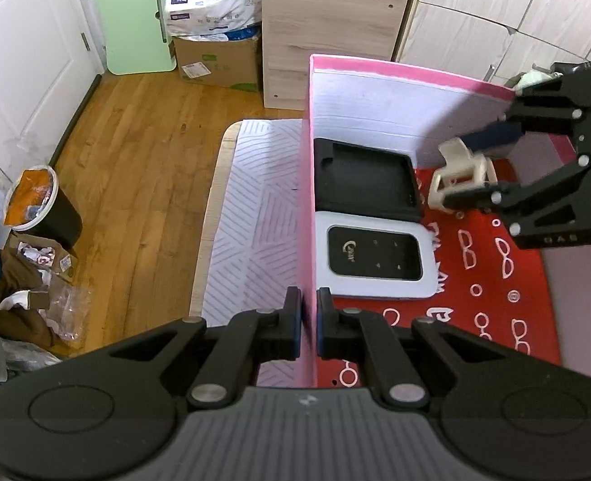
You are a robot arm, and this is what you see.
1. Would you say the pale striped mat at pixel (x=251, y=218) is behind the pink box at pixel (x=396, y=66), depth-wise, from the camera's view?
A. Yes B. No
A
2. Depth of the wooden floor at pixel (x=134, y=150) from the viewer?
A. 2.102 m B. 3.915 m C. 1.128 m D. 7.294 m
C
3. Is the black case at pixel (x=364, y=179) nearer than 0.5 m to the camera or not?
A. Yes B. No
A
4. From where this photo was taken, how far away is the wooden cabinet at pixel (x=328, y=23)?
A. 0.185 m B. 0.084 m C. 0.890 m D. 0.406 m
C
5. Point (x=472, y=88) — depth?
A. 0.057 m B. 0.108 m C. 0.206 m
C
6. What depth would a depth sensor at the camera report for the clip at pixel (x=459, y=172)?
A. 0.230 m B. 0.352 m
A
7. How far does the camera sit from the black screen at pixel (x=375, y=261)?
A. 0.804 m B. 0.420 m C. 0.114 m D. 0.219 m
D
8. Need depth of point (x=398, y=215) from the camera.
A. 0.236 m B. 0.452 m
A
